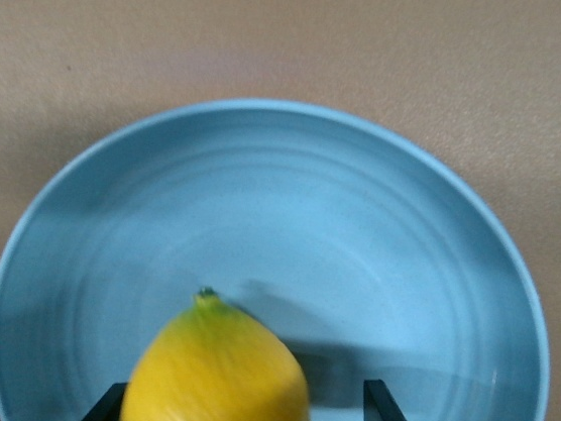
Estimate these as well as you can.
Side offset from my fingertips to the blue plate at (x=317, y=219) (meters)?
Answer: 0.026 meters to the right
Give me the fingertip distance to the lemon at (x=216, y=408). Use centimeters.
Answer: 5.7 centimeters
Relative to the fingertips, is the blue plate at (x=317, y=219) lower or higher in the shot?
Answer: higher
